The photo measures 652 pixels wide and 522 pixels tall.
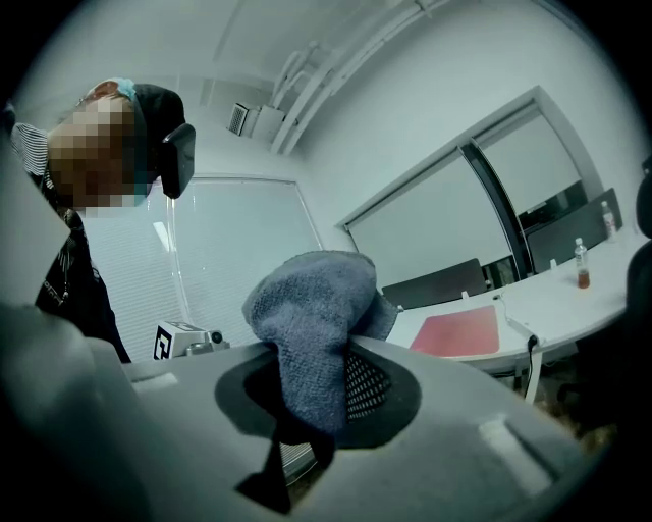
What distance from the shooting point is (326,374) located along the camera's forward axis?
0.077 metres

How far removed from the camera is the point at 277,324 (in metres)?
0.081

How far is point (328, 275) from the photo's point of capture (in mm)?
97

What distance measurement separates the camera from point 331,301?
0.300ft

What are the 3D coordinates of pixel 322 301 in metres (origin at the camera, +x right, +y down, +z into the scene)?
(-0.002, 0.025, 0.091)

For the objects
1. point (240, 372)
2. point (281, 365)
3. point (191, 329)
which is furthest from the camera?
point (191, 329)

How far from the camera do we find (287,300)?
0.090m

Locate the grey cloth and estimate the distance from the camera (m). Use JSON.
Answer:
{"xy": [307, 300], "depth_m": 0.091}

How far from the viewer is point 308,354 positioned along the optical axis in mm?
76

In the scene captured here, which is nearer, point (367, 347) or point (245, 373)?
point (245, 373)

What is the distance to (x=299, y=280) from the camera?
0.094m

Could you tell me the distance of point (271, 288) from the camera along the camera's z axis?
9.3 centimetres

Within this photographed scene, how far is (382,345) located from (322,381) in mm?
41

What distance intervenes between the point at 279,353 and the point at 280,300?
3.1cm

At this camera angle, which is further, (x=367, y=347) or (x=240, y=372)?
(x=367, y=347)

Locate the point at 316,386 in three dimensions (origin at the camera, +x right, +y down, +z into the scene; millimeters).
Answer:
(-6, 73, 74)

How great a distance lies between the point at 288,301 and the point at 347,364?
0.057m
